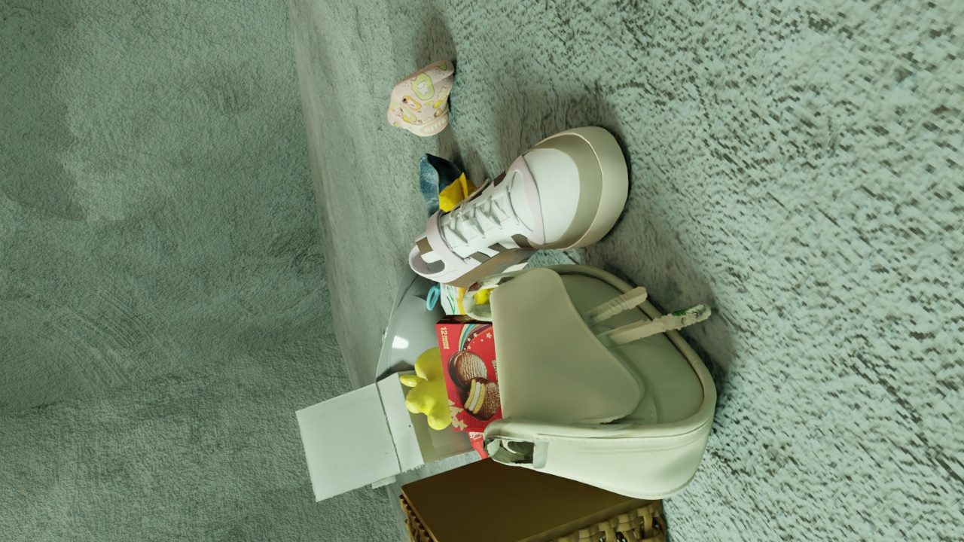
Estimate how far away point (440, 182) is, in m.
1.010
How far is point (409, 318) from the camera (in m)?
1.208
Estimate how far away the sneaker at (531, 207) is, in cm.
69.0
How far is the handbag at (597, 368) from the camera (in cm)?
58.2
